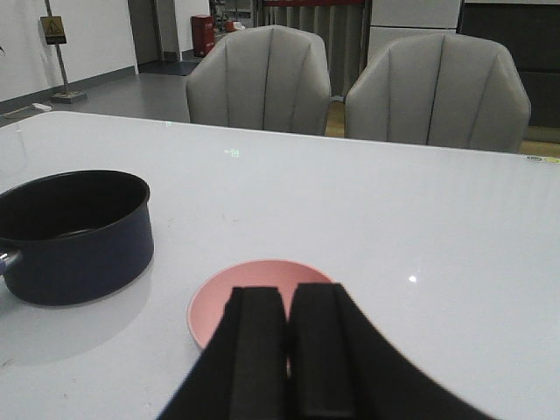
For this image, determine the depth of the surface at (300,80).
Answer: 134.1 centimeters
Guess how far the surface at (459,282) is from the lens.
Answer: 48.5 centimeters
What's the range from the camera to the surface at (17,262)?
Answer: 40.9 centimeters
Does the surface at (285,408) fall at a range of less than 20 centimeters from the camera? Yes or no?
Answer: yes
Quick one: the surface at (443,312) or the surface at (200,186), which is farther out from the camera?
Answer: the surface at (200,186)
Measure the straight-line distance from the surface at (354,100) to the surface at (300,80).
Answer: 21.3 centimeters
